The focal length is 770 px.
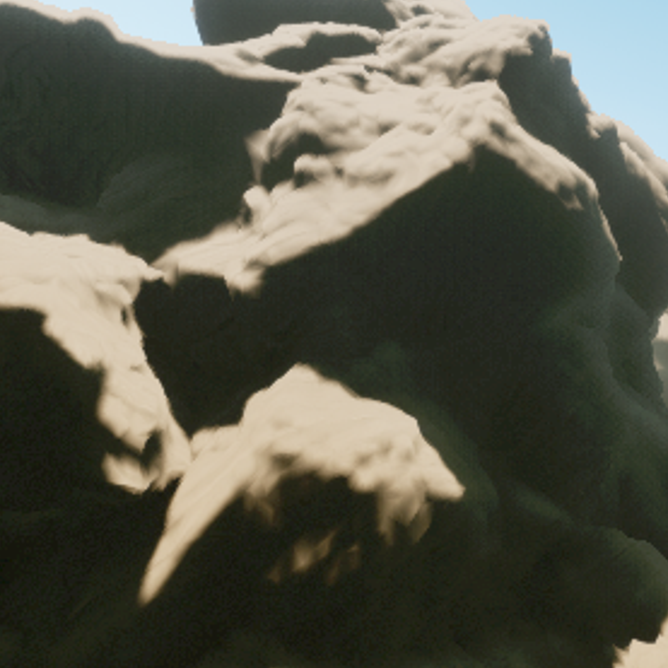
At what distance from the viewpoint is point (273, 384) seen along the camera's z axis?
33.2 meters

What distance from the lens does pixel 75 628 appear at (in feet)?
91.0

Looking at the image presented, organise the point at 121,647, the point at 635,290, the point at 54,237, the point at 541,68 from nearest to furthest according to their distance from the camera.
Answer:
the point at 121,647 < the point at 54,237 < the point at 541,68 < the point at 635,290

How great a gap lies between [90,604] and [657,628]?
70.4ft

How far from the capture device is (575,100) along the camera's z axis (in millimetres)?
61103

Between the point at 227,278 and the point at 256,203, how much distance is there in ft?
20.2

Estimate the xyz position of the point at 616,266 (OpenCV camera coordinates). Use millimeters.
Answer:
(17769, -4416, 47322)

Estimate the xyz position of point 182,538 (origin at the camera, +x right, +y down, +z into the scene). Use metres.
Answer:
(-5.20, 6.90, 28.63)

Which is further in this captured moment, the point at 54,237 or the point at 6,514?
the point at 54,237

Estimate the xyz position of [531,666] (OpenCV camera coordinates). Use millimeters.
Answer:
(7527, 12180, 30665)

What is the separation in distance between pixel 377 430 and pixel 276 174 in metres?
18.2

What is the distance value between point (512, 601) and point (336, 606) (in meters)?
9.95

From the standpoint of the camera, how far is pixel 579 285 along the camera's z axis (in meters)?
42.4

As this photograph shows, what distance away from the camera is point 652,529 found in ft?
146

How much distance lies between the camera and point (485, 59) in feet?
163

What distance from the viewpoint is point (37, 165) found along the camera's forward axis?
47.2 metres

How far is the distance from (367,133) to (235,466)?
74.8 feet

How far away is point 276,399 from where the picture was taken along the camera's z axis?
32101 millimetres

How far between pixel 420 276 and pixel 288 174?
9.42 m

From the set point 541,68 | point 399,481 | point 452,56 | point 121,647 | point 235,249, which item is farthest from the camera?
point 541,68

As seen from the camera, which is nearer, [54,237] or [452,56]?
[54,237]

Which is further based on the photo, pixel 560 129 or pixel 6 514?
pixel 560 129

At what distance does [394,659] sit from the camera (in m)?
28.8
